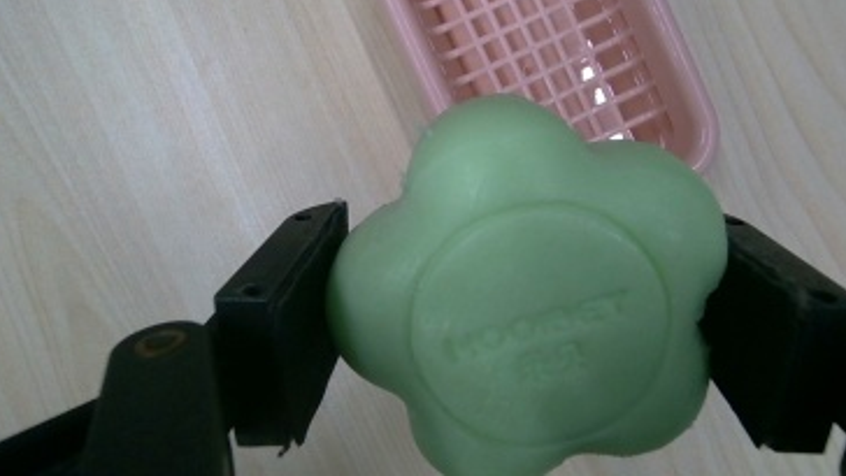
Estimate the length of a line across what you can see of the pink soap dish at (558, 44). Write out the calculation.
True size ~ 9.1 cm
Edges: (405, 44), (684, 44)
Size in pixels = 684 - 405 = 279 px
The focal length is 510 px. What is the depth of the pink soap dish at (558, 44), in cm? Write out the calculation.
Depth = focal length * true size / size in pixels = 510 * 9.1 / 279 = 16.6 cm
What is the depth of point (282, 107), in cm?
19.2
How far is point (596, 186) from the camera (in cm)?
6.8
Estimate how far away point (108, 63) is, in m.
0.19
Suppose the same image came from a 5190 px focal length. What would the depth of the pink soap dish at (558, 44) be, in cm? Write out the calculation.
Depth = focal length * true size / size in pixels = 5190 * 9.1 / 279 = 169.3 cm
